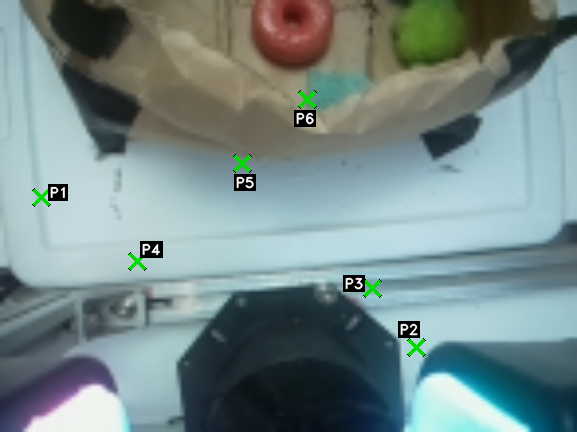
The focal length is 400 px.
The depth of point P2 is 286 mm.
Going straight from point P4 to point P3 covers 171 mm.
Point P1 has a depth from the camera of 284 mm.
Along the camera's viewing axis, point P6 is 290 mm out.
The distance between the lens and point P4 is 282 mm.
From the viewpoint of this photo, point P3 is 287 mm away.
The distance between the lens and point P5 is 290 mm.
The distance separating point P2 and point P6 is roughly 194 mm.
